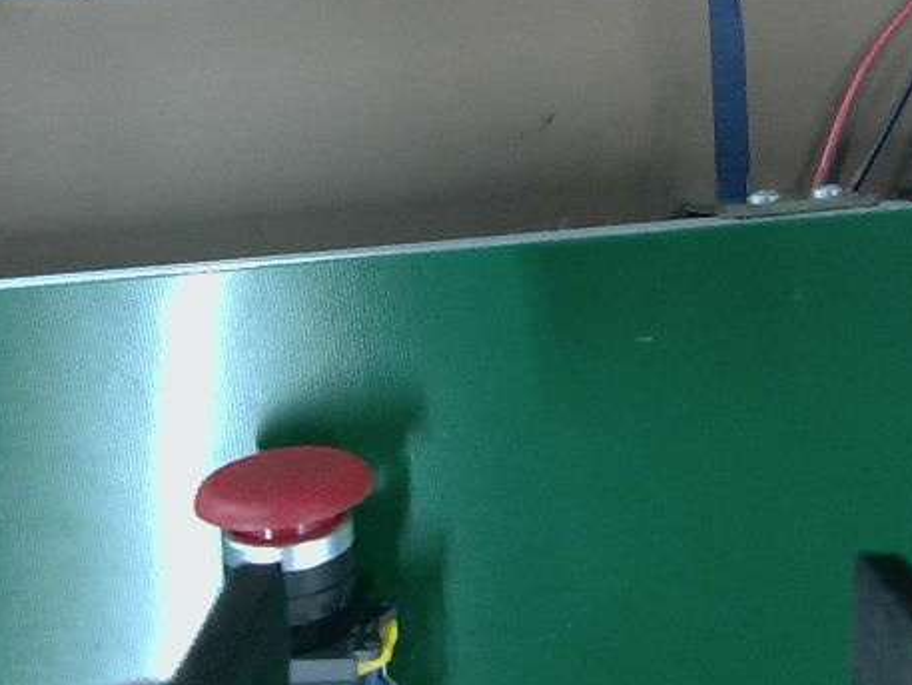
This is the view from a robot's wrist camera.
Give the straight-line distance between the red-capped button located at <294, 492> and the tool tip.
around 7.3 centimetres
